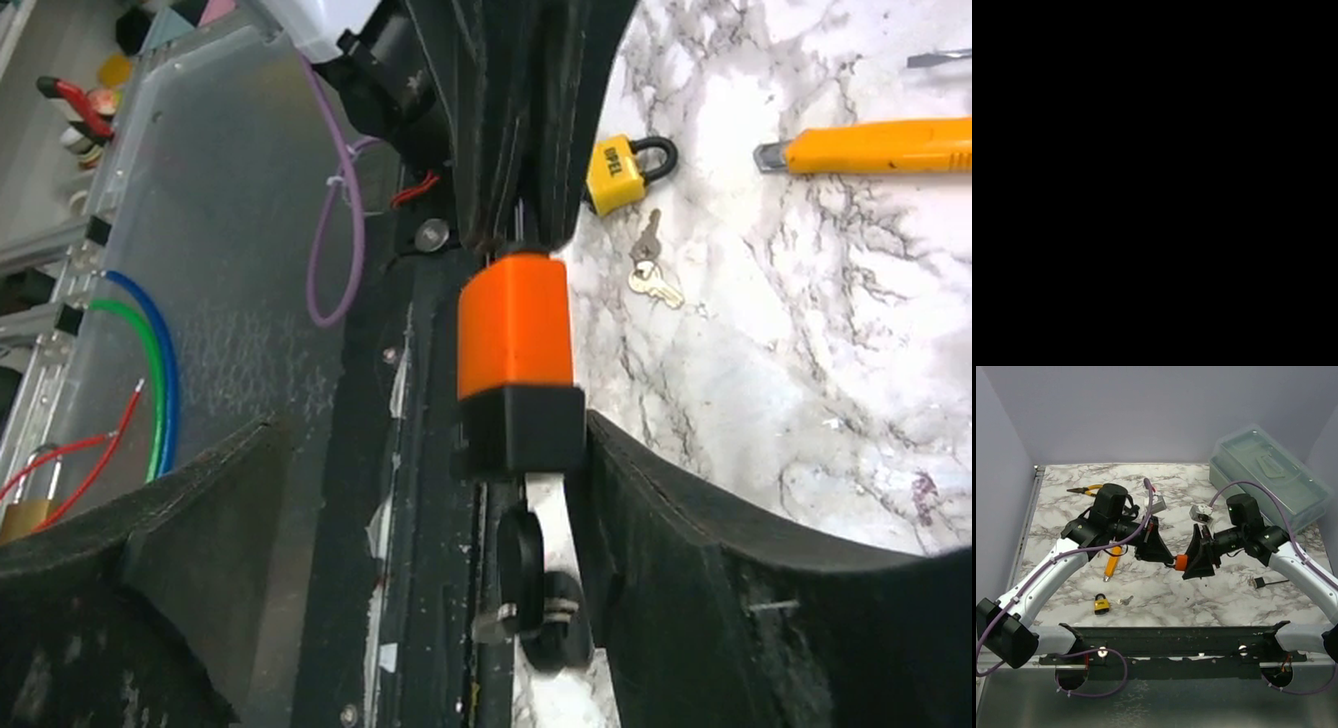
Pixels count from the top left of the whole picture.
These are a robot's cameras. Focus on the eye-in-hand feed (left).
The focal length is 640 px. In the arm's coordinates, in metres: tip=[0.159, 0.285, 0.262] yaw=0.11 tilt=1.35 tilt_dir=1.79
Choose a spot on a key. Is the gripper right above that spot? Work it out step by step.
Key: pixel (535, 572)
Spot straight below the gripper: (653, 552)
Error right in the image ≈ 0.028 m, ignoring height (the point only appears left of the landing spot because of the viewpoint)
Error up in the image ≈ -0.035 m
Image right, in the arm's axes = (cos(yaw), sin(yaw)) = (cos(0.11), sin(0.11)) = (0.994, 0.110)
Image up, in the arm's axes = (-sin(yaw), cos(yaw)) = (-0.110, 0.994)
Move = error right · image right + error up · image up = 0.028 · (0.994, 0.110) + (-0.035) · (-0.110, 0.994) = (0.032, -0.032) m
New position = tip + move = (0.159, 0.285) + (0.032, -0.032) = (0.191, 0.253) m
Length of the move = √(0.032² + (-0.032)²) = 0.045 m
Lined up (within 0.02 m)? 0.045 ≥ 0.02, so no
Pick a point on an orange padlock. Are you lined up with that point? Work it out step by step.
Orange padlock: pixel (515, 328)
Spot straight below the gripper: (653, 552)
Error right in the image ≈ 0.033 m, ignoring height (the point only appears left of the landing spot because of the viewpoint)
Error up in the image ≈ 0.004 m
Image right, in the arm's axes = (cos(yaw), sin(yaw)) = (cos(0.11), sin(0.11)) = (0.994, 0.110)
Image up, in the arm's axes = (-sin(yaw), cos(yaw)) = (-0.110, 0.994)
Move = error right · image right + error up · image up = 0.033 · (0.994, 0.110) + 0.004 · (-0.110, 0.994) = (0.032, 0.008) m
New position = tip + move = (0.159, 0.285) + (0.032, 0.008) = (0.191, 0.293) m
Length of the move = √(0.032² + 0.008²) = 0.033 m
Lined up (within 0.02 m)? 0.033 ≥ 0.02, so no
